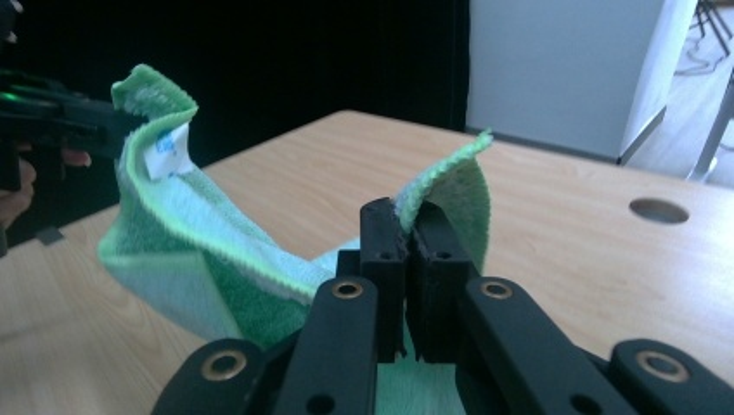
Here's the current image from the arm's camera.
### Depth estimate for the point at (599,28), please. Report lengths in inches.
Around 57.6 inches.

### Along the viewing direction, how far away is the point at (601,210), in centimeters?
Around 39.4 centimeters.

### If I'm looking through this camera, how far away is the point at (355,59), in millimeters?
Around 1212 millimeters.

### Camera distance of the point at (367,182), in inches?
Around 19.6 inches.

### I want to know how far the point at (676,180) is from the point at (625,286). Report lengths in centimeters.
Around 21.4 centimeters.

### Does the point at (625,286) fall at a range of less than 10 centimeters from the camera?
No.

